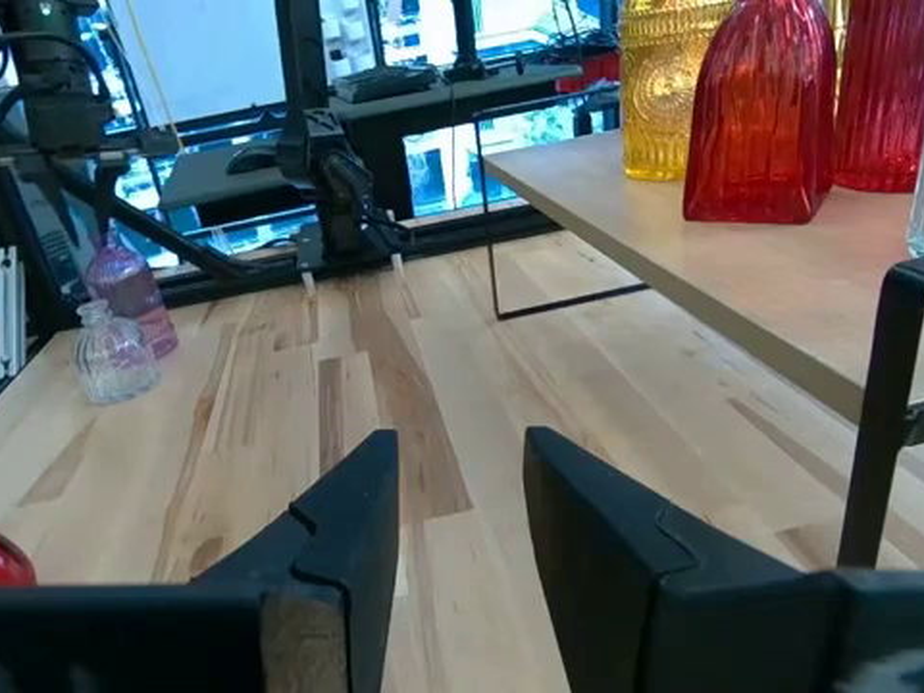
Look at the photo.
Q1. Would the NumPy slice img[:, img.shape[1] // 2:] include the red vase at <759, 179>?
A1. Yes.

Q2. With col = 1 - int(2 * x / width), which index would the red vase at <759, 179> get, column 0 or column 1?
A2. Column 0.

